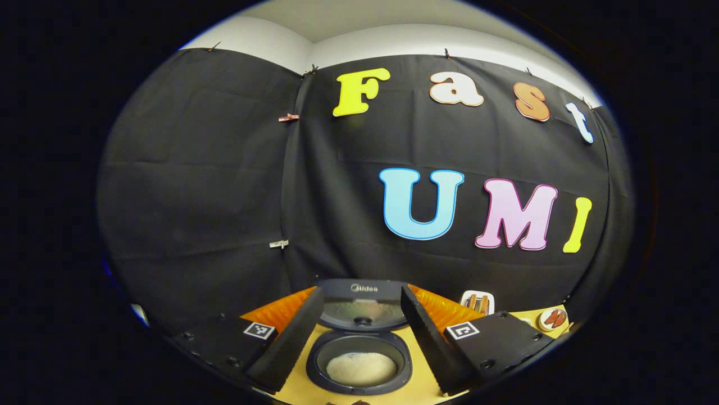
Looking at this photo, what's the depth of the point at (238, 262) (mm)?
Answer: 626 millimetres.
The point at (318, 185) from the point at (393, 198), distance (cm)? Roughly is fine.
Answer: 35 centimetres.
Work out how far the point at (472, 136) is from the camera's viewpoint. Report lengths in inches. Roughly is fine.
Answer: 22 inches.
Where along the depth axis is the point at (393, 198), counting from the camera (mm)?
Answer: 716 millimetres.
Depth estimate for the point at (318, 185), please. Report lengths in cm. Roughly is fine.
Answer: 82 centimetres.
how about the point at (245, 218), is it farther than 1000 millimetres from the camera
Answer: No.
